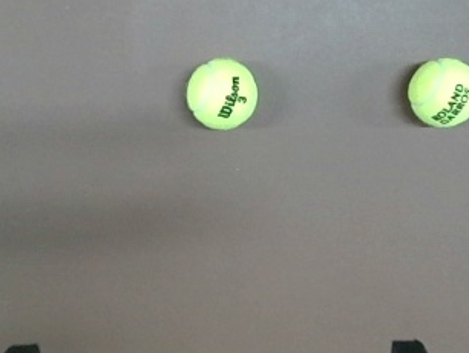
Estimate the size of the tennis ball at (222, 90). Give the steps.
Real size ≈ 6.6 cm
Opposite edges: (222, 59), (222, 129)
Size in the image = 129 - 59 = 70 px
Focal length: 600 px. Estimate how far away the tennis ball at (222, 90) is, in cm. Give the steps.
Distance = focal length * real size / size in the image = 600 * 6.6 / 70 = 56.6 cm
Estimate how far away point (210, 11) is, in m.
0.595
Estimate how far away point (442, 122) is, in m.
0.575
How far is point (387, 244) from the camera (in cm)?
63.9
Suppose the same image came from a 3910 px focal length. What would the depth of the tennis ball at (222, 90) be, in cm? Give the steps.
Distance = focal length * real size / size in the image = 3910 * 6.6 / 70 = 368.7 cm
